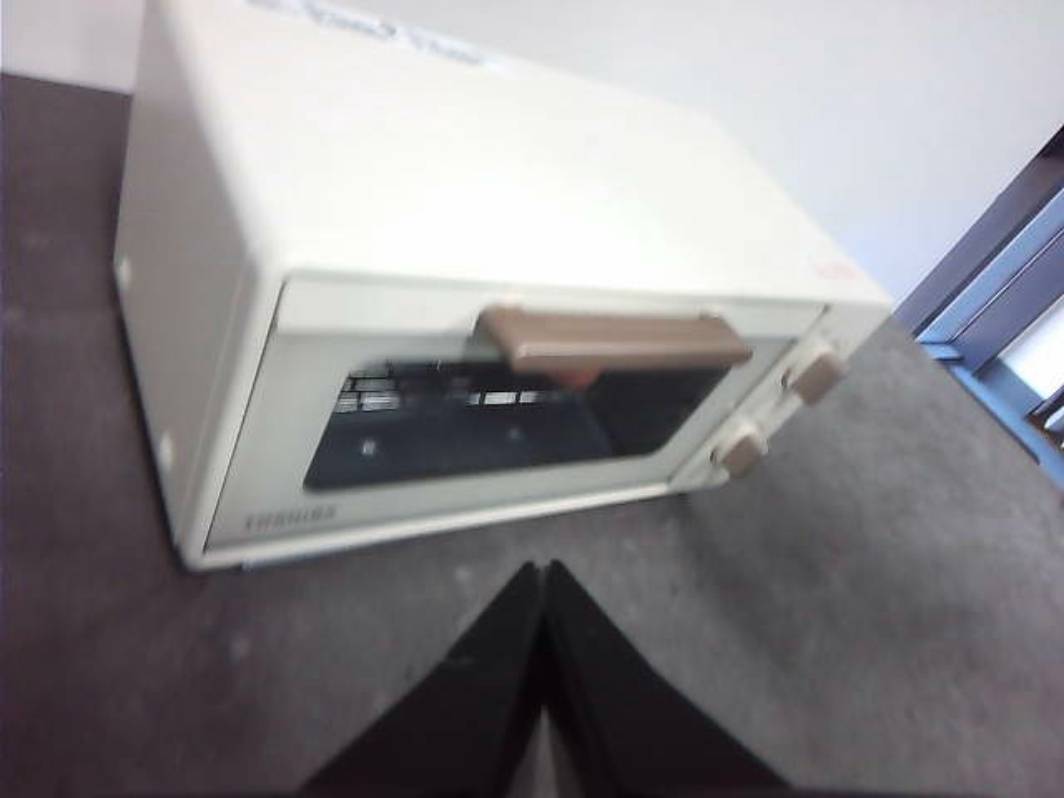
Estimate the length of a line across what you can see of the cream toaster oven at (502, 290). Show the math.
Real size ≈ 26.6 cm
Endpoints: (461, 42), (539, 512)
Size in the image = √((539 - 461)² + (512 - 42)²) = 476 px
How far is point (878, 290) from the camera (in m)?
0.435
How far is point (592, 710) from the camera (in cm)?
7.6
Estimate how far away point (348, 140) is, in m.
0.286
